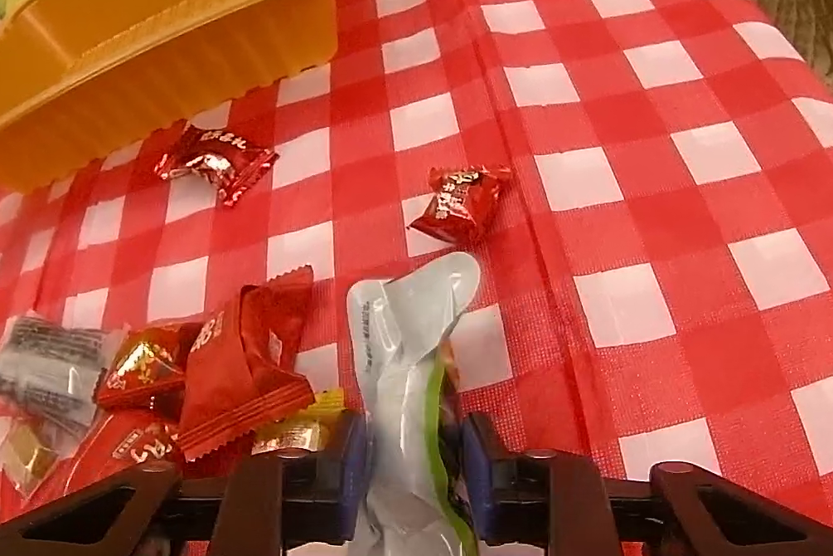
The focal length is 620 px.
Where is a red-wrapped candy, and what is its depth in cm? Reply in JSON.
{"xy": [462, 207], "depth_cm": 20.5}
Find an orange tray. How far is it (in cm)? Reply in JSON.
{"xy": [99, 65], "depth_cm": 25.4}
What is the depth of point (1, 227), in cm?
32.8
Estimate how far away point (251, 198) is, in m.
0.265
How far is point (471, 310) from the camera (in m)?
0.204
